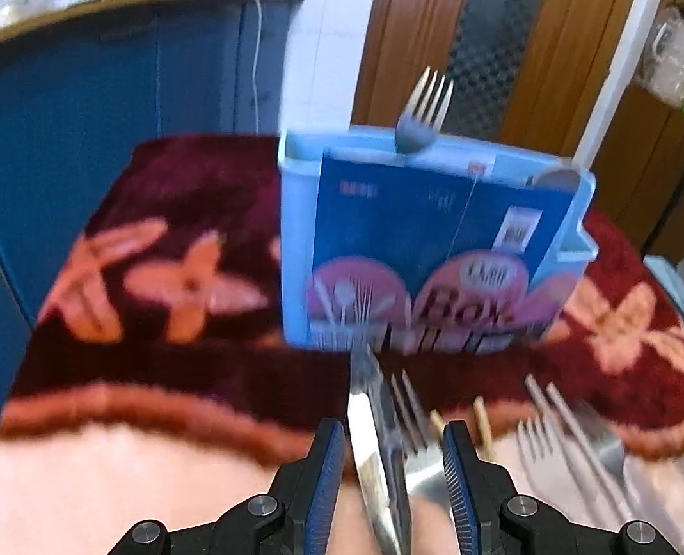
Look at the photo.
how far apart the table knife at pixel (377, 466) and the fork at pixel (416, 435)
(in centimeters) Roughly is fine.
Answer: About 3 cm.
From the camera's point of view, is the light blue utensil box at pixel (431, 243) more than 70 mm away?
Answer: Yes.
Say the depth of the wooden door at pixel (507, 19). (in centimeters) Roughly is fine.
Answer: About 108 cm.
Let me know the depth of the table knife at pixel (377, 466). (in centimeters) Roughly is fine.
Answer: About 16 cm.
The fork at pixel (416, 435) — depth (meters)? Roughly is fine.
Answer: About 0.18 m.
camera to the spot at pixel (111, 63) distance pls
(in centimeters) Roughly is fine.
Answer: About 56 cm.
